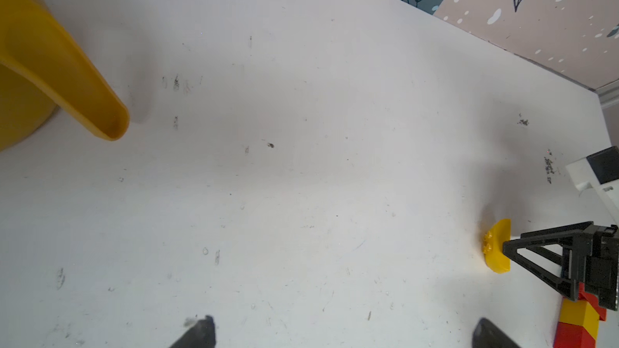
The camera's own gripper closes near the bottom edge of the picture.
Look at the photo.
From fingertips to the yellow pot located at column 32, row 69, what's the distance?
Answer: 0.18 m
